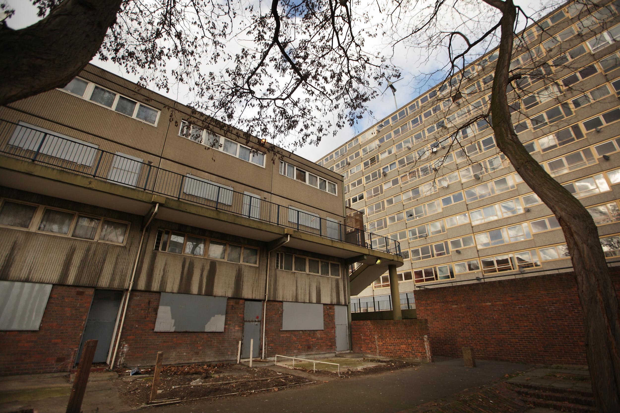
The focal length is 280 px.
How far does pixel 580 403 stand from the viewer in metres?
6.16

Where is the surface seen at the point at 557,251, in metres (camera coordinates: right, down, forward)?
(18.62, 3.40, 20.81)

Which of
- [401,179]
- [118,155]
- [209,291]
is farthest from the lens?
[401,179]

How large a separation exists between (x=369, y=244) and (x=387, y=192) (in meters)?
19.6

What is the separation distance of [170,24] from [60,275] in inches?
306

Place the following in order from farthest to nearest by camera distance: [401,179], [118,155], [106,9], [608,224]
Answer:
[401,179], [608,224], [118,155], [106,9]

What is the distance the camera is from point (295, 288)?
44.4 feet

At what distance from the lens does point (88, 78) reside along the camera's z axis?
1041cm

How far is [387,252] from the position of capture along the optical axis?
662 inches

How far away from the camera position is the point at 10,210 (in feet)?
26.5

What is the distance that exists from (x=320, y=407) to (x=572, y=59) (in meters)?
31.9

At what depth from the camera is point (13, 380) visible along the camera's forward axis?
21.9 ft

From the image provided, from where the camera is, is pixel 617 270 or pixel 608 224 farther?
pixel 608 224

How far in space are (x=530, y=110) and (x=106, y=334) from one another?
3325cm

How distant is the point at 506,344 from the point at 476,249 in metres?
15.3

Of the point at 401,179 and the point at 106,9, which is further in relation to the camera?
the point at 401,179

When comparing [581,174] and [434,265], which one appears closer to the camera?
[581,174]

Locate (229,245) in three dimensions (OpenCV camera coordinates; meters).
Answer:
(-3.53, 1.69, 12.05)

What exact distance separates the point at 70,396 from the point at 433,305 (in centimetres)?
1485

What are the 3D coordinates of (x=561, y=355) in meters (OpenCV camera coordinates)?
(9.59, 5.68, 10.54)

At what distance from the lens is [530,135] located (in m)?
24.4

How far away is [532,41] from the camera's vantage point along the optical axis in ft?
81.5

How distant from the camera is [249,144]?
1410 centimetres
